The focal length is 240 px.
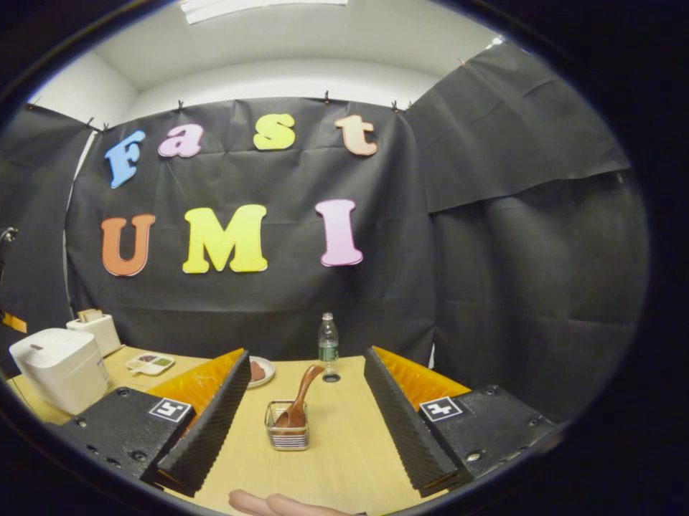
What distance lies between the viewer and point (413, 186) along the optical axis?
1.01m

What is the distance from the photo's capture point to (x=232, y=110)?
0.86 metres

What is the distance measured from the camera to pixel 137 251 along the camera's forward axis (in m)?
0.67

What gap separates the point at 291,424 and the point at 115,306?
0.95 metres

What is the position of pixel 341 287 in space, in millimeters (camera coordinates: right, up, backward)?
(-8, -134, -903)

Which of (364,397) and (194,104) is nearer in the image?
(364,397)

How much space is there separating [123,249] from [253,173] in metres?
0.72

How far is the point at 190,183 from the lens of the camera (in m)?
0.79

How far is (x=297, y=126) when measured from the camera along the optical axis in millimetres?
953

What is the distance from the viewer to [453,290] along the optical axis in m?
0.88

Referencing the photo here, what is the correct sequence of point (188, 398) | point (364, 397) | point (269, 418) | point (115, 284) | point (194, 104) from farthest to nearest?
point (194, 104), point (115, 284), point (364, 397), point (269, 418), point (188, 398)

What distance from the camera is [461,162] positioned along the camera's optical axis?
788 millimetres

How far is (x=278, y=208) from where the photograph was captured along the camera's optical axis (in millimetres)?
899

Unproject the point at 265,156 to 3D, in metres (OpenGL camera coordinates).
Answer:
(-0.338, 0.532, -0.903)

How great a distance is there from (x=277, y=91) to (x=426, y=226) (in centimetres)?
120.4

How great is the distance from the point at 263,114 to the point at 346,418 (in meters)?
1.43

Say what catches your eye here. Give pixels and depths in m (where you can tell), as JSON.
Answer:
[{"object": "chopstick holder", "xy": [288, 431], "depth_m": 0.263}, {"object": "water bottle", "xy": [329, 345]}, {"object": "wooden spoon", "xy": [298, 400], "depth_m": 0.332}]

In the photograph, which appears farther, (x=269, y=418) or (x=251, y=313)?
(x=251, y=313)
